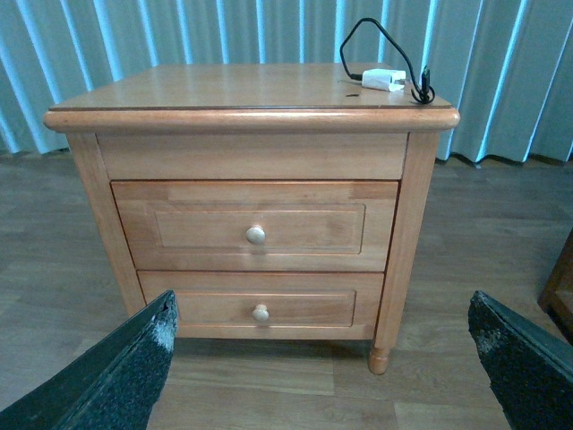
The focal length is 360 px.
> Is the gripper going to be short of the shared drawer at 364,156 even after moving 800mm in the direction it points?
no
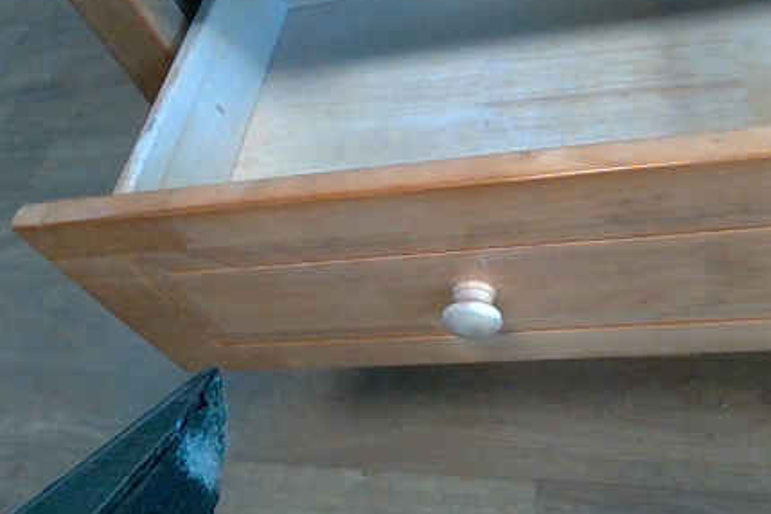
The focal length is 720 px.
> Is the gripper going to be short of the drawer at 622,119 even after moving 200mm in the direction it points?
yes
